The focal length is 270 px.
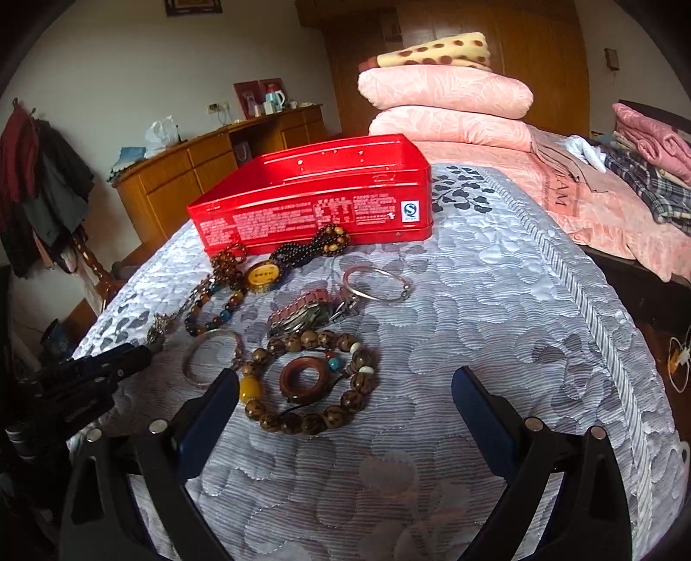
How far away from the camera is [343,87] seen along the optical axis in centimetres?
315.7

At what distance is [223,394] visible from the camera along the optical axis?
9.0cm

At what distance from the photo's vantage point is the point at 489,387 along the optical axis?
0.391 ft

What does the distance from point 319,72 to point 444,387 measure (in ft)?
14.137

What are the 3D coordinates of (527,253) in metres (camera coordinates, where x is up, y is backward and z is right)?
(0.037, -0.196, 0.163)

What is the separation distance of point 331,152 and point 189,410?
417mm

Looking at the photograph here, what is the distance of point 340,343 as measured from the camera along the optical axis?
15.2 cm

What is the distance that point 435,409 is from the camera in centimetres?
11.8

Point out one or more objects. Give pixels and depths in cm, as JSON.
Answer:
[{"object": "red tin", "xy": [311, 203], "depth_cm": 22.0}]

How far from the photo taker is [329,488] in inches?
3.74

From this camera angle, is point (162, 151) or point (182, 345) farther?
point (162, 151)

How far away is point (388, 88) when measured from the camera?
746 mm

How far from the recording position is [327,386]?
0.138m

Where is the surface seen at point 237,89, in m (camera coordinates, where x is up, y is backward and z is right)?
(2.027, -1.874, -1.073)

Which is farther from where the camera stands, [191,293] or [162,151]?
[162,151]

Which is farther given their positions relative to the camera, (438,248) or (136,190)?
(136,190)

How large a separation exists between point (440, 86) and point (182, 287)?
963 millimetres

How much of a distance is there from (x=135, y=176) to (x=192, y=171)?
1.330ft
